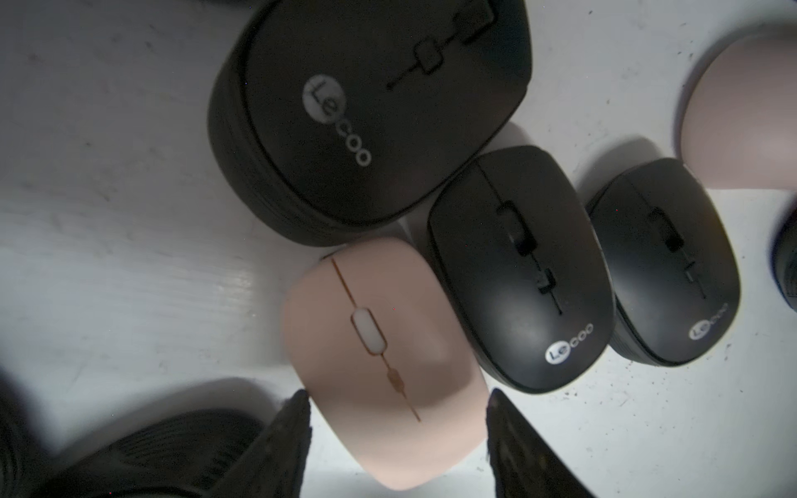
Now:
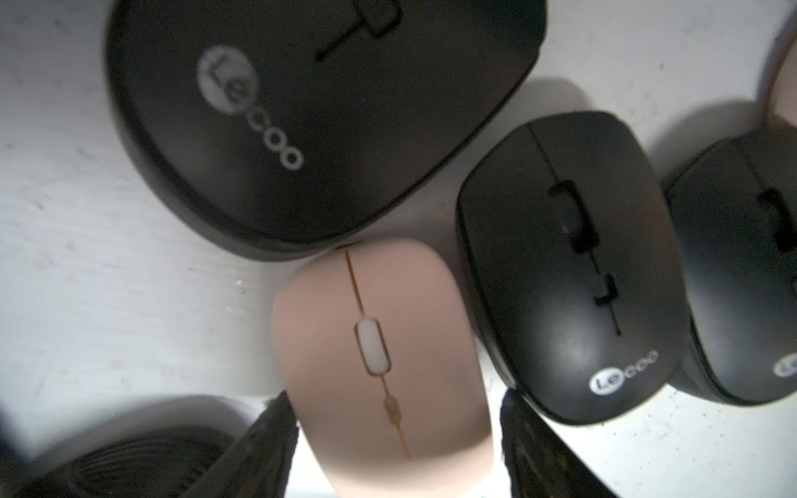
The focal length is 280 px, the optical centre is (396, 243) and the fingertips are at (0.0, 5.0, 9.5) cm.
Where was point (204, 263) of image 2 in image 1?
[250, 251]
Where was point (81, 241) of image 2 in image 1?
[138, 231]
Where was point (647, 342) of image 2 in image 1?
[584, 317]
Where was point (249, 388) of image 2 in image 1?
[279, 369]
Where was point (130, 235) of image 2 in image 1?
[186, 225]
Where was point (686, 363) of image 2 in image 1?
[618, 331]
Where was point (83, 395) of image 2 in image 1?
[120, 380]
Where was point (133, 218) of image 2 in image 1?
[190, 211]
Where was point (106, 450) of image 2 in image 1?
[142, 434]
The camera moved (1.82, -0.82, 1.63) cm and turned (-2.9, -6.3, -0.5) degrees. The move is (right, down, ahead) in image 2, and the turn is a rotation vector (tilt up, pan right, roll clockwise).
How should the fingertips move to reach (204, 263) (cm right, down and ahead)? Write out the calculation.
Same point in image 1: (250, 251)
Lens distortion: small
Corrected for the turn = (250, 251) rotated by (2.9, 6.3, 0.5) degrees = (287, 236)
Parallax in x = 287 - 204 = 83 px
Pixels from centre = 287 - 396 = -109 px
Depth = (focal length × move right - pixels from centre × move ahead) / parallax = (280 × 1.82 - (-109) × 1.63) / 83 = (509.6 - (-177.67)) / 83 = 687.27 / 83 = 8.3 cm
Right of the camera = (x - centre x) × depth / focal length = (204 - 396) × 8.3 / 280 = -5.7 cm
Down from the camera = (y - centre y) × depth / focal length = (263 - 243) × 8.3 / 280 = 0.6 cm
Offset = (right, down, depth) - fingertips = (-5.7, 0.6, 8.3) - (0.0, 5.0, 9.5) = (-5.7, -4.4, -1.2) cm
If I closed now, would that point be between the fingertips? no
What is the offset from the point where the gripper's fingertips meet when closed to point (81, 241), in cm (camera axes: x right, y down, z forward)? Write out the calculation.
Same point in image 1: (138, 231)
Lens distortion: small
Corrected for the turn = (138, 231) rotated by (2.9, 6.3, 0.5) degrees = (189, 216)
Parallax in x = 189 - 81 = 108 px
Pixels from centre = 189 - 396 = -207 px
Depth = (focal length × move right - pixels from centre × move ahead) / parallax = (280 × 1.82 - (-207) × 1.63) / 108 = (509.6 - (-337.41)) / 108 = 847.01 / 108 = 7.8 cm
Right of the camera = (x - centre x) × depth / focal length = (81 - 396) × 7.8 / 280 = -8.8 cm
Down from the camera = (y - centre y) × depth / focal length = (241 - 243) × 7.8 / 280 = -0.1 cm
Offset = (right, down, depth) - fingertips = (-8.8, -0.1, 7.8) - (0.0, 5.0, 9.5) = (-8.8, -5.1, -1.7) cm
If I closed now, would that point be between the fingertips? no
